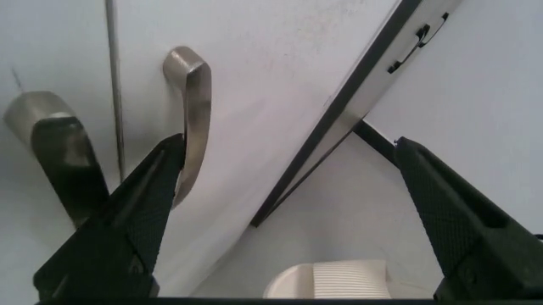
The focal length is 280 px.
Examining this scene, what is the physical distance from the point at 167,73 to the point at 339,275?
0.805ft

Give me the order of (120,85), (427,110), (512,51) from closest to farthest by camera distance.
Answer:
(120,85) → (512,51) → (427,110)

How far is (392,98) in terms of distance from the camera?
3.696 ft

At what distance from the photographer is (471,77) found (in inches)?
37.17

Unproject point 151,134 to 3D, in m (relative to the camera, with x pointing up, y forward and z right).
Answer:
(0.011, 0.142, -0.061)

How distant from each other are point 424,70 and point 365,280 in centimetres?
99.2

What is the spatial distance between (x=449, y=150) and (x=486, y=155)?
4.78 inches

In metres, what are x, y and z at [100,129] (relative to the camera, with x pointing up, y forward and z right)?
(0.011, 0.115, -0.071)

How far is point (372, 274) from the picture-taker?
274 millimetres

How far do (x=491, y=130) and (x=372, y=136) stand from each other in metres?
0.435

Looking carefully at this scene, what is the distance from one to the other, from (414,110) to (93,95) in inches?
47.21

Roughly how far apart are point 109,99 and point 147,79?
0.017m

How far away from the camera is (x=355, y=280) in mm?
268

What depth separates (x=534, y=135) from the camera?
910 mm

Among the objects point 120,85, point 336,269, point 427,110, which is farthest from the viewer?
point 427,110

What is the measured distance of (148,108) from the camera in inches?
5.10

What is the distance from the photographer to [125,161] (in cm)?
14.0

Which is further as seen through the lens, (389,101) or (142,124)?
(389,101)

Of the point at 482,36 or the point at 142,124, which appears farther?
the point at 482,36

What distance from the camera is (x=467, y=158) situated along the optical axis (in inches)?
41.91

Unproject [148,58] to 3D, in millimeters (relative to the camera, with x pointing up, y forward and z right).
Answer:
(39, 112, -49)

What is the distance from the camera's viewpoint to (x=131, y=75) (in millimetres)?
110

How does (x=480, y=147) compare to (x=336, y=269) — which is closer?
(x=336, y=269)
